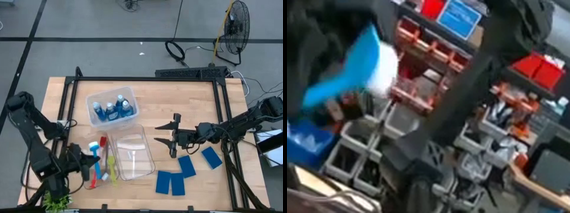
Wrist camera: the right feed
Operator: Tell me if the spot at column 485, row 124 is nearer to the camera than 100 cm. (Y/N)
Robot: N
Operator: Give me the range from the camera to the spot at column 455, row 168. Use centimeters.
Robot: Around 219.5 cm.
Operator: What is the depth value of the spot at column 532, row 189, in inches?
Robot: I'd estimate 84.6 in.
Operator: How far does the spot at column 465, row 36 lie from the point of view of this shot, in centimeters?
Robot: Close to 222.6 cm.
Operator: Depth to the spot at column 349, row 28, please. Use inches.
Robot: Close to 15.0 in.
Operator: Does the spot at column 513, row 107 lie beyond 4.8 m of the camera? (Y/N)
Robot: N
